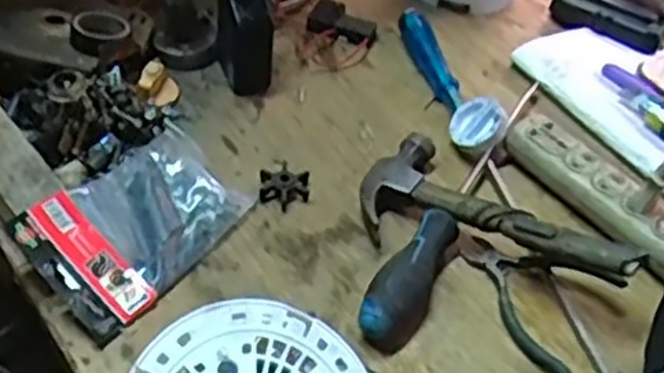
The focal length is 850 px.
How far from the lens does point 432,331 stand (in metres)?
0.57

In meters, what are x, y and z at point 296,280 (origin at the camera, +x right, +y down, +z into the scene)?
(-0.025, 0.065, 0.591)

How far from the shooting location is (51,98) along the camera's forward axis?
2.048ft

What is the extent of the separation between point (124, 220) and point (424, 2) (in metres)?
0.41

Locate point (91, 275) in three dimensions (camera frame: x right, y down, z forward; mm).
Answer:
(-157, 58, 555)

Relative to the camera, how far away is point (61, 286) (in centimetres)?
54.3

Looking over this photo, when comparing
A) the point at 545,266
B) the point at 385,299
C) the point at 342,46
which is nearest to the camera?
the point at 385,299

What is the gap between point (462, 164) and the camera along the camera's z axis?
68.9cm

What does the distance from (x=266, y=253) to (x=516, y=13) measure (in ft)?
1.31

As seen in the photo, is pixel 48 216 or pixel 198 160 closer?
pixel 48 216

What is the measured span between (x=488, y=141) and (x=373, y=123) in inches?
4.00

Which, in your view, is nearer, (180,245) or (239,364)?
(239,364)

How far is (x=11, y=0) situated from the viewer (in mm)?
723

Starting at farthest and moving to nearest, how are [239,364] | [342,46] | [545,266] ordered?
[342,46] → [545,266] → [239,364]

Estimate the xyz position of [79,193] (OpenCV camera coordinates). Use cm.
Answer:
(-17.5, 0.5, 58.6)

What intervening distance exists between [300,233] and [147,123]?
14.6cm

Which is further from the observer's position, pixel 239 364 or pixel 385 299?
pixel 385 299

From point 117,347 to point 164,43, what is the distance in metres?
0.29

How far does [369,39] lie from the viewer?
78.6 centimetres

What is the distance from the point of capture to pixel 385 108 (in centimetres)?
73.7

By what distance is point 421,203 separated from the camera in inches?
24.63

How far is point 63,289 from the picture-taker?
54.3cm

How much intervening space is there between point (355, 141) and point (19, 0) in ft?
1.03
